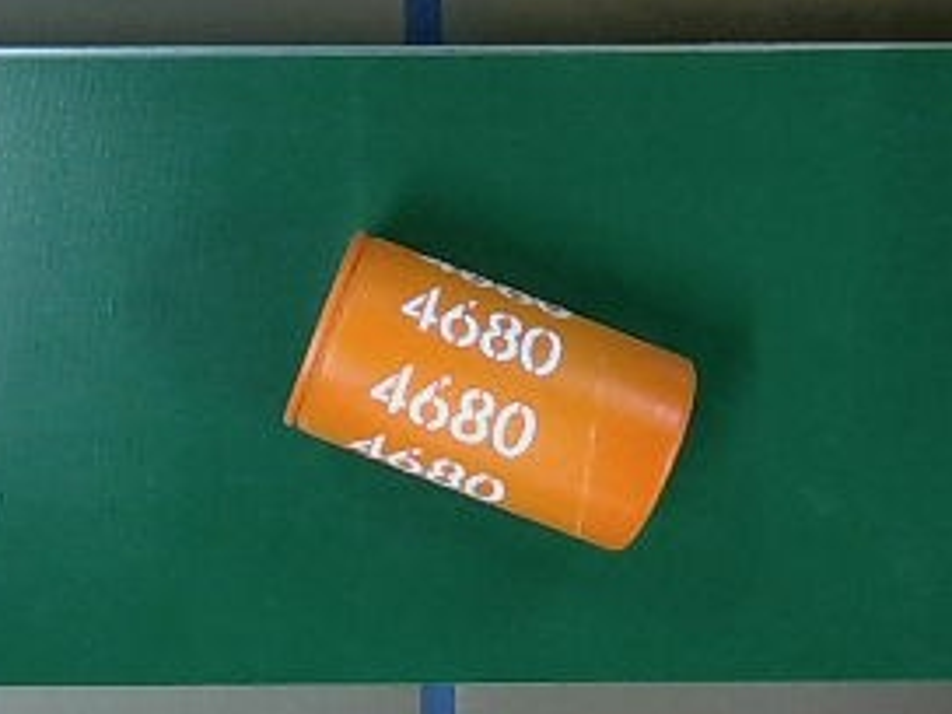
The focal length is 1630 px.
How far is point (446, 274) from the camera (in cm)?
35.7
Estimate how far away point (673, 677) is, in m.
0.388
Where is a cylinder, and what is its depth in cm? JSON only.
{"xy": [519, 404], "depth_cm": 35.0}
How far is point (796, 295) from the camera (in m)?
0.373
